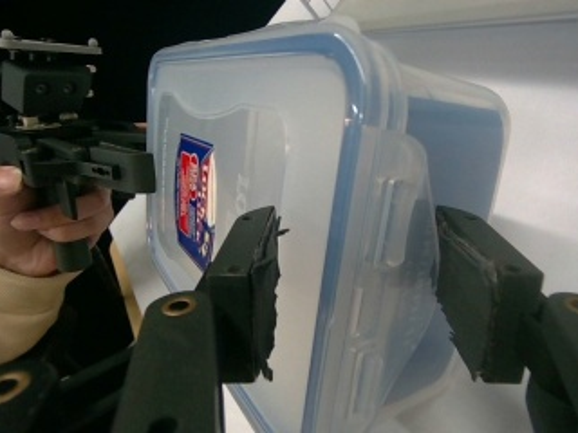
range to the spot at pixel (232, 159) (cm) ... 16.2
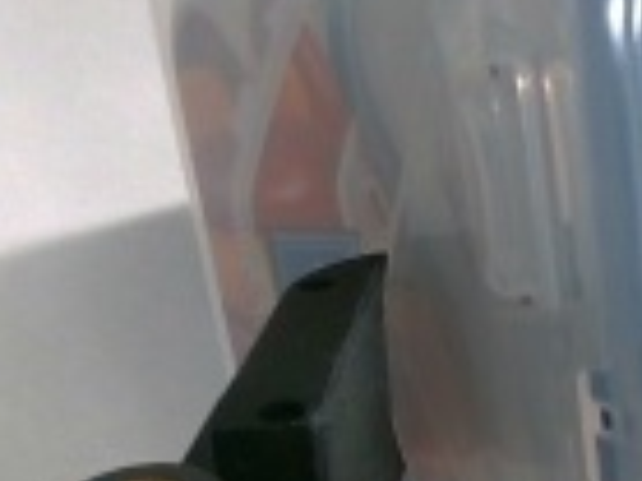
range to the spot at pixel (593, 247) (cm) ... 9.5
